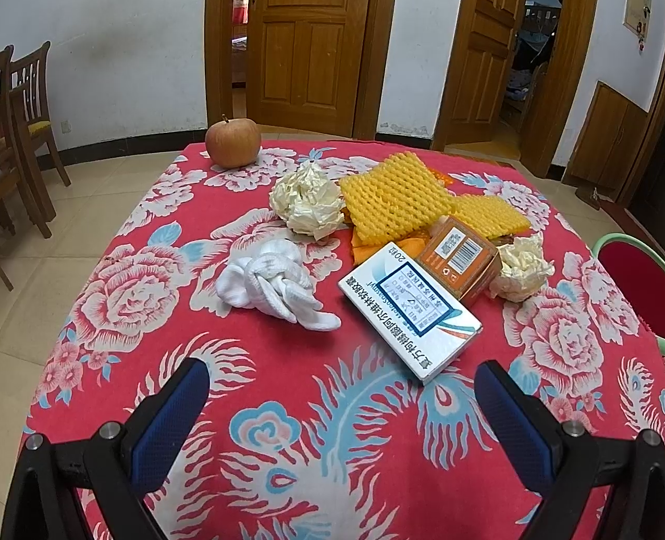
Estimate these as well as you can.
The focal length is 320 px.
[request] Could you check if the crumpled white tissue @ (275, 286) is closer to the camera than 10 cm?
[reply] no
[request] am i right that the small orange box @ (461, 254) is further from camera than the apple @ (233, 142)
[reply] no
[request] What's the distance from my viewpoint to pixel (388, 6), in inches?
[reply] 47.7 in
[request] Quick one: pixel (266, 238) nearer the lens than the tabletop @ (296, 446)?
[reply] no
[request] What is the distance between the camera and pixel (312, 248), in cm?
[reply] 27.3 cm
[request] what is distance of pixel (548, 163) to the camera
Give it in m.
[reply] 1.860 m
